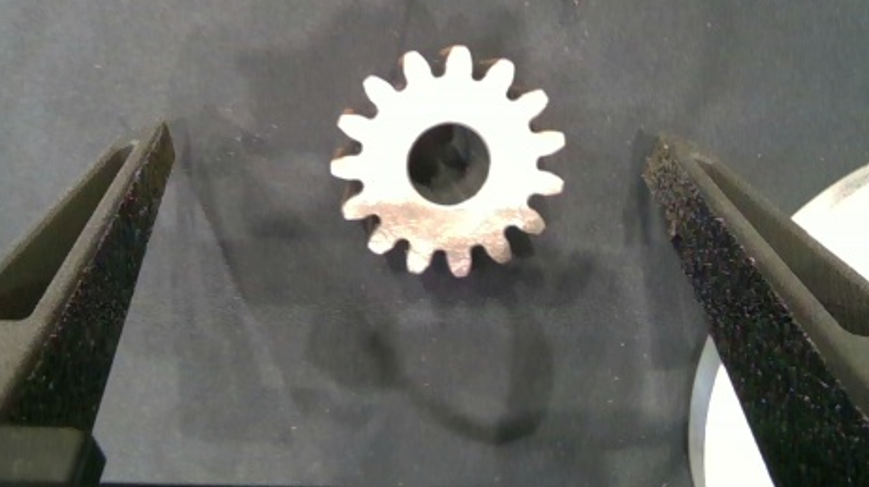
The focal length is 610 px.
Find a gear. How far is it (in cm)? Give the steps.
Pixel: (441, 100)
Edge pixels: (440, 251), (458, 45)
Size in pixels = √((458 - 440)² + (251 - 45)²) = 207 px
Real size ≈ 3.8 cm
Depth = focal length · real size / size in pixels = 610 · 3.8 / 207 = 11.2 cm
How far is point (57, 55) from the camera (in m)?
0.135
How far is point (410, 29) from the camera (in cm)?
13.3
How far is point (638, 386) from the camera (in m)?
0.144
